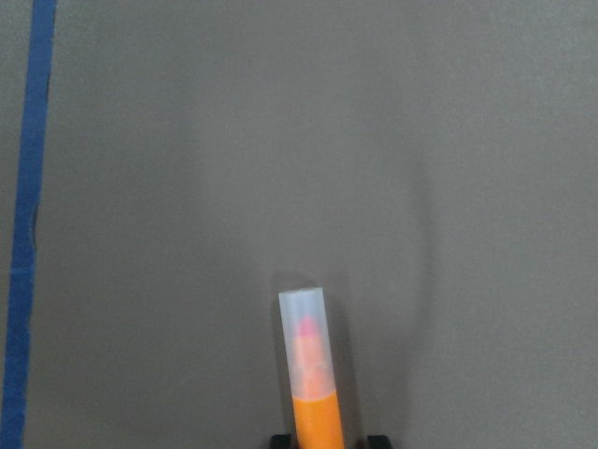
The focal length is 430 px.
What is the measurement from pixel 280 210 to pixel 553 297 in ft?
0.343

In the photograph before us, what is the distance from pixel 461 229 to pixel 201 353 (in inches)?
4.25

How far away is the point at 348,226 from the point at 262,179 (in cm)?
3.8

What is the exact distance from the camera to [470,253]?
160mm

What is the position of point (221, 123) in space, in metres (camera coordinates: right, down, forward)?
(-0.030, -0.040, 0.170)

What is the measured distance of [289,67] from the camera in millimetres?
169

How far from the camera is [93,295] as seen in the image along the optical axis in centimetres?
17.0

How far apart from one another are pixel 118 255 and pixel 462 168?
136 mm

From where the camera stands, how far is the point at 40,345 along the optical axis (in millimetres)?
170

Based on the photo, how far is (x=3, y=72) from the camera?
0.178 m

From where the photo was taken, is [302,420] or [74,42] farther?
[74,42]

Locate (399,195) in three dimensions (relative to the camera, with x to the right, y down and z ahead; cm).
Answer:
(3.8, -1.1, 16.3)

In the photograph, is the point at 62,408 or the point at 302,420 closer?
the point at 302,420

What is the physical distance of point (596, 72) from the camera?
159 mm

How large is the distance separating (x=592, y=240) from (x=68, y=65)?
8.39 inches

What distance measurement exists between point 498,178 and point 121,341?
156 millimetres

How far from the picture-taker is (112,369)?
167 millimetres

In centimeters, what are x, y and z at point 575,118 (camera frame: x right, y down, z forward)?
(10.2, -4.0, 15.9)

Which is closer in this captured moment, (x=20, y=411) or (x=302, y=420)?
(x=302, y=420)

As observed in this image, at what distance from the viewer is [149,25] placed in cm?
17.4

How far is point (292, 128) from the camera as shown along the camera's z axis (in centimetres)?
16.7
